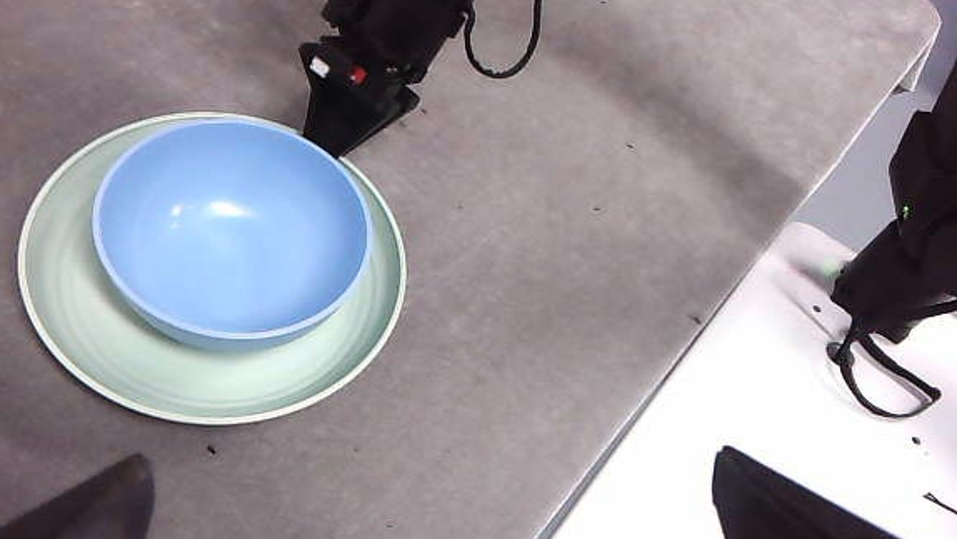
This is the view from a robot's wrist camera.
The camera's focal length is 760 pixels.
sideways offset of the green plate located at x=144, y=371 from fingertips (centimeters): left 15.4
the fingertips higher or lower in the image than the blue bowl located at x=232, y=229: lower
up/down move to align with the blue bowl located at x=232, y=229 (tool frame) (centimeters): down 5.5
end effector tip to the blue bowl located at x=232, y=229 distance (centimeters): 36.4
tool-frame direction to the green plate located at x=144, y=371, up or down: down
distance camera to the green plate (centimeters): 39.9
